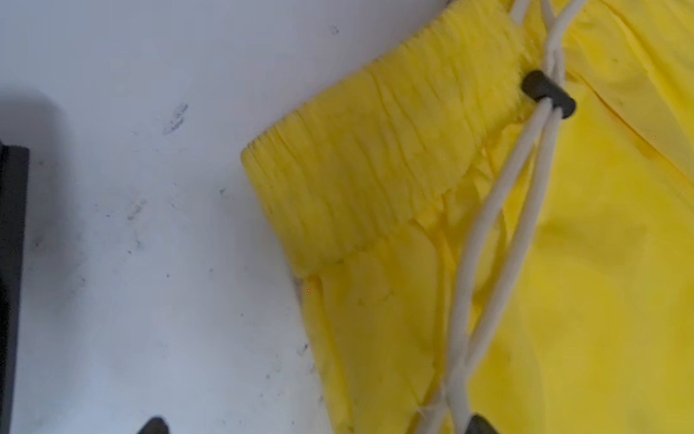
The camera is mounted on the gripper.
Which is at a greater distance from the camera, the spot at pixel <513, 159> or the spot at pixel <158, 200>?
The spot at pixel <513, 159>.
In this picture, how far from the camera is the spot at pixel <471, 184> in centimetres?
~17.7 centimetres.
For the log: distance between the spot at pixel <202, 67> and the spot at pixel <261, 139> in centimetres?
~3.3 centimetres.
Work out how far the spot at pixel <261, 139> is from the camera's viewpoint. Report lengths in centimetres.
~16.0 centimetres.
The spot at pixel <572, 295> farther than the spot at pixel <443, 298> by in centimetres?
~2.7 centimetres.
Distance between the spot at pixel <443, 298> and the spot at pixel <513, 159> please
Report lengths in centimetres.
~5.8 centimetres.
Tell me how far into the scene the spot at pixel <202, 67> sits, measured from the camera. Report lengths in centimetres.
~15.5 centimetres.
